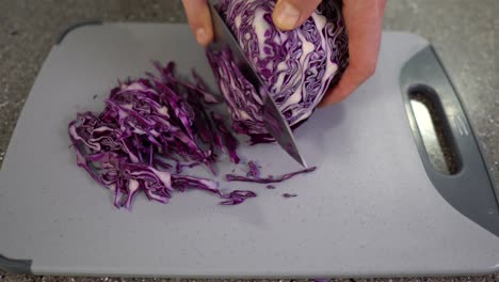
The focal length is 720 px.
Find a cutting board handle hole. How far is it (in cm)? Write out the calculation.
Location: (434, 129)
Endpoints: (417, 85), (451, 174)
Apparent size = √((451 − 417)² + (174 − 85)²) = 95 px
Actual size ≈ 8.2 cm
Distance = focal length × actual size ÷ apparent size = 720 × 8.2 ÷ 95 = 62.1 cm
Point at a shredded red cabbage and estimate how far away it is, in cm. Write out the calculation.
Location: (151, 140)
Endpoints: (70, 136), (235, 142)
Apparent size = √((235 − 70)² + (142 − 136)²) = 165 px
Actual size ≈ 13.3 cm
Distance = focal length × actual size ÷ apparent size = 720 × 13.3 ÷ 165 = 58.0 cm
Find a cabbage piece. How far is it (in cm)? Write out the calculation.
Location: (268, 177)
Endpoints: (225, 178), (316, 168)
Apparent size = √((316 − 225)² + (178 − 168)²) = 92 px
Actual size ≈ 7.3 cm
Distance = focal length × actual size ÷ apparent size = 720 × 7.3 ÷ 92 = 57.1 cm
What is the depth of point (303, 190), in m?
0.572
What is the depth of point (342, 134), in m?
0.605
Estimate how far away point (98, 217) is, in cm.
55.7
